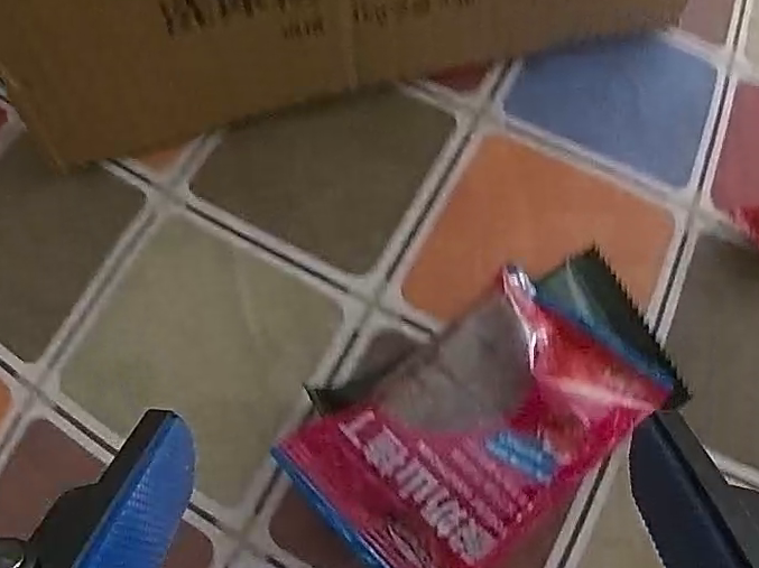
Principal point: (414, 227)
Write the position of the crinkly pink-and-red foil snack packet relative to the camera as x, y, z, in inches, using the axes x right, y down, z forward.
(0.6, 1.9, 5.7)
